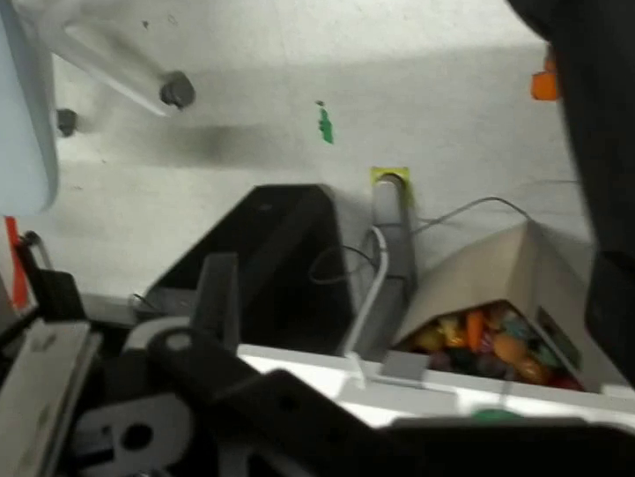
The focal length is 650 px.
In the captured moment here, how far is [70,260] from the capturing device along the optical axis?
1.911 m

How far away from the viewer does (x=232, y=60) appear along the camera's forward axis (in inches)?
52.91

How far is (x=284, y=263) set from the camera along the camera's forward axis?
3.952 feet

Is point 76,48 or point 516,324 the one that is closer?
point 516,324

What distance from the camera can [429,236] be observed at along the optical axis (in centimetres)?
137.7

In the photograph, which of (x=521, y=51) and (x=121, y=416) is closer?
(x=121, y=416)

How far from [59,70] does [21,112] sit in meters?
0.560

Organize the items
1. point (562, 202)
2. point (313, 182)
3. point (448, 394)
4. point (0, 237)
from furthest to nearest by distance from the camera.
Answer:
point (0, 237)
point (313, 182)
point (562, 202)
point (448, 394)

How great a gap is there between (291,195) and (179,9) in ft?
1.498

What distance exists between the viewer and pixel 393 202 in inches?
52.26

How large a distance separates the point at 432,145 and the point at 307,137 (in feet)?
0.883

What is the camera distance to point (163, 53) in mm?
1400

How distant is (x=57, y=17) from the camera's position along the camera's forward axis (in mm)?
1275

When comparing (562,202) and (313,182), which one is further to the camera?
(313,182)

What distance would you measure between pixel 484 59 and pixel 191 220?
82.9 cm

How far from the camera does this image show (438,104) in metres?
1.224

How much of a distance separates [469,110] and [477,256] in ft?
0.921

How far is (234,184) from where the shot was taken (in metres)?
1.511

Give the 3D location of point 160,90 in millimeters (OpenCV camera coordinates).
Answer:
(-344, -325, 1396)

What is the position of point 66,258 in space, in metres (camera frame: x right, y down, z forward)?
(-0.748, 0.060, 1.911)

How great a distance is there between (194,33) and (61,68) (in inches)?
16.28

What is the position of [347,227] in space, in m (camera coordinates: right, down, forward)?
(0.066, -0.024, 1.448)

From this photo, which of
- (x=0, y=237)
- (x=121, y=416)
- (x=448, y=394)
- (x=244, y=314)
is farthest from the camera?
(x=0, y=237)
